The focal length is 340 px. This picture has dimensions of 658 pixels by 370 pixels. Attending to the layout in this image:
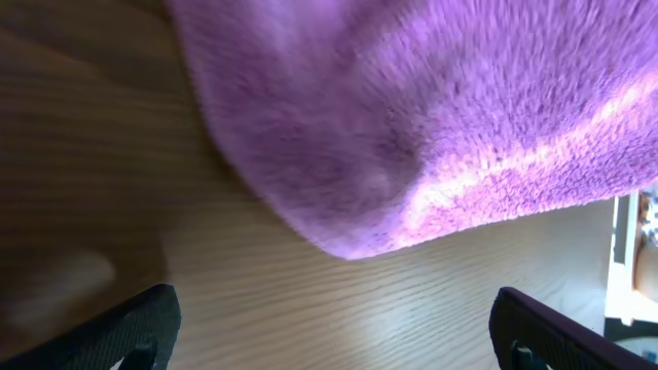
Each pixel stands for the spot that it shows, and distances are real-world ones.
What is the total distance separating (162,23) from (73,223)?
6.3cm

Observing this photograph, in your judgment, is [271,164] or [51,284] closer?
[51,284]

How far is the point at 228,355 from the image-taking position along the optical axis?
0.123 m

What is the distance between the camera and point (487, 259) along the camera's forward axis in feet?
0.918

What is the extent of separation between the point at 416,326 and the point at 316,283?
98 millimetres

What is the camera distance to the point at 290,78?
0.125 metres

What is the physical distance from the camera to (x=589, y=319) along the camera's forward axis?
2.031 ft

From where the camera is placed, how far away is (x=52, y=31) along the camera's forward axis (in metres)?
0.084

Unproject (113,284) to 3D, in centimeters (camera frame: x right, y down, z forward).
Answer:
(-6.4, 2.9, 9.7)

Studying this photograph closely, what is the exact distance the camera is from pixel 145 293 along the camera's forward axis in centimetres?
8.5

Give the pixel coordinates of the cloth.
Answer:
(432, 114)

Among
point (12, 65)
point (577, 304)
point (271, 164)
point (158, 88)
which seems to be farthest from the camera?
point (577, 304)

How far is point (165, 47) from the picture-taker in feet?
0.333

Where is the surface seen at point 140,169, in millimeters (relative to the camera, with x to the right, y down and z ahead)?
(-57, -5, 99)

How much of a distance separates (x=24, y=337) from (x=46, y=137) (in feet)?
0.168

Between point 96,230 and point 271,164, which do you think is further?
point 271,164

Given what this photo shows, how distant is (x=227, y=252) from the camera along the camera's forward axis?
0.120 meters

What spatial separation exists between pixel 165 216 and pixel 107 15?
0.059 meters
